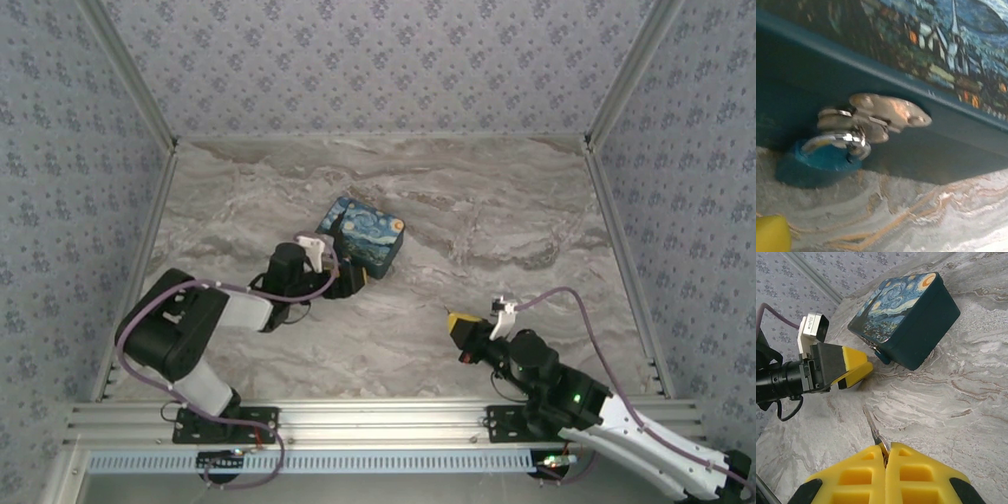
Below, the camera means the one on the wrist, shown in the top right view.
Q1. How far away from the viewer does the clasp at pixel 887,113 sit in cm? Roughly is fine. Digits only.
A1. 8

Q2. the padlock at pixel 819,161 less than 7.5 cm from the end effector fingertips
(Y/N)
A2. Y

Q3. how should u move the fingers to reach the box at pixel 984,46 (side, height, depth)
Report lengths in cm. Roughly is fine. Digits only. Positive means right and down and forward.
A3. (2, -6, 3)

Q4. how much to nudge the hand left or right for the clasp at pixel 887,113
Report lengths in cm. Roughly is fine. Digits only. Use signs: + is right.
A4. -1

